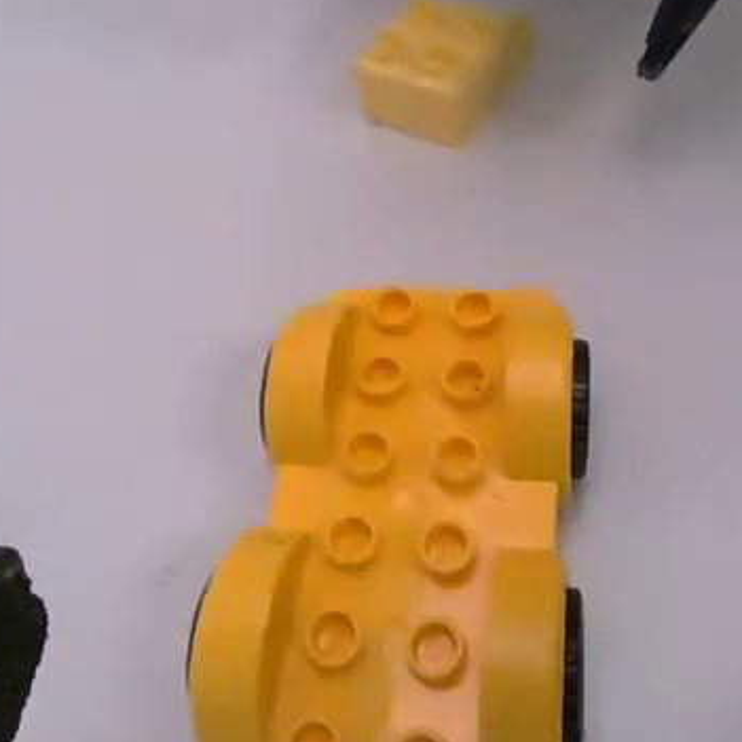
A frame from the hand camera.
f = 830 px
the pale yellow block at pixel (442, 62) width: 4.1 cm.
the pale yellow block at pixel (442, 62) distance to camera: 21.7 cm.
